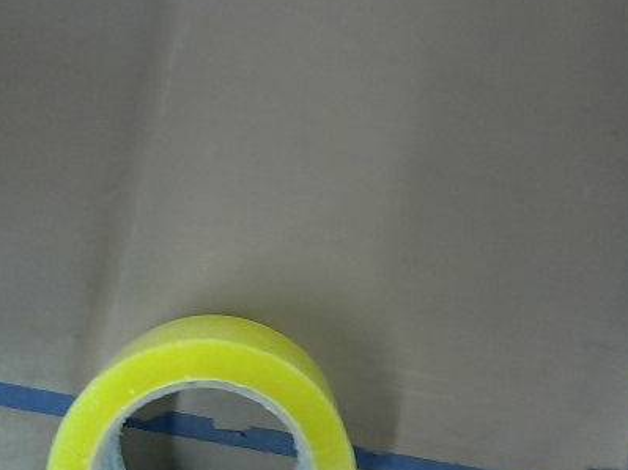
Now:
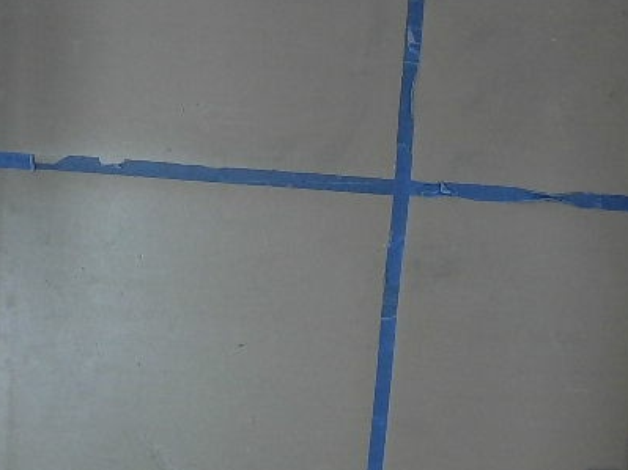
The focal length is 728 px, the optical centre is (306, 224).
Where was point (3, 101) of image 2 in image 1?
[88, 322]
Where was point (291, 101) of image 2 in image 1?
[501, 372]
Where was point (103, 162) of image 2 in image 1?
[220, 426]
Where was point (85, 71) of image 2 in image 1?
[216, 295]
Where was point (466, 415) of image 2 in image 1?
out of view
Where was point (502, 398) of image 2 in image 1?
out of view
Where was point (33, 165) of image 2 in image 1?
hidden
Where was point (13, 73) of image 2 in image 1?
[109, 284]
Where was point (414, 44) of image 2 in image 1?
out of view
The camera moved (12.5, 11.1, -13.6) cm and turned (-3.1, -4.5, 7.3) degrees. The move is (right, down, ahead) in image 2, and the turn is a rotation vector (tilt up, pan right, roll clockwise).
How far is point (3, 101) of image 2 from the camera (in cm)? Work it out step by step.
Same point in image 1: (88, 322)
Lens distortion: small
With the camera's turn undone = (88, 322) rotated by (3.1, 4.5, -7.3) degrees = (161, 303)
Parallax in y = 303 - 101 = 202 px
Pixels from centre = 303 - 224 = 79 px
Depth = (focal length * move down - pixels from centre * move ahead) / parallax = (728 * 11.1 - 79 * (-13.6)) / 202 = (8080.8 - (-1074.4)) / 202 = 9155.2 / 202 = 45.3 cm
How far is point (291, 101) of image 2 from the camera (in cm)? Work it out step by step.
Same point in image 1: (501, 372)
Lens distortion: small
With the camera's turn undone = (501, 372) rotated by (3.1, 4.5, -7.3) degrees = (577, 305)
Parallax in x = 577 - 291 = 286 px
Pixels from centre = 577 - 306 = 271 px
Depth = (focal length * move right - pixels from centre * move ahead) / parallax = (728 * 12.5 - 271 * (-13.6)) / 286 = (9100 - (-3685.6)) / 286 = 12785.6 / 286 = 44.7 cm
